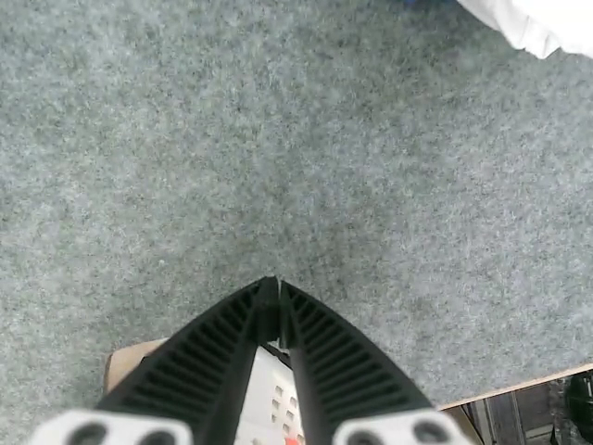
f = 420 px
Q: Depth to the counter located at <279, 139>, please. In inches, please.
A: I'd estimate 8.0 in.
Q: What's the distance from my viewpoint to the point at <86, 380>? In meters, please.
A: 0.238 m, roughly.
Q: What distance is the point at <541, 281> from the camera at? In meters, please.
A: Close to 0.229 m.
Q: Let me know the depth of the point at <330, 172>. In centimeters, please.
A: 20.9 cm or so.
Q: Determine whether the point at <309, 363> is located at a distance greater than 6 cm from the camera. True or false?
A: true
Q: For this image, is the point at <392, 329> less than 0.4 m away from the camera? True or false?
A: true
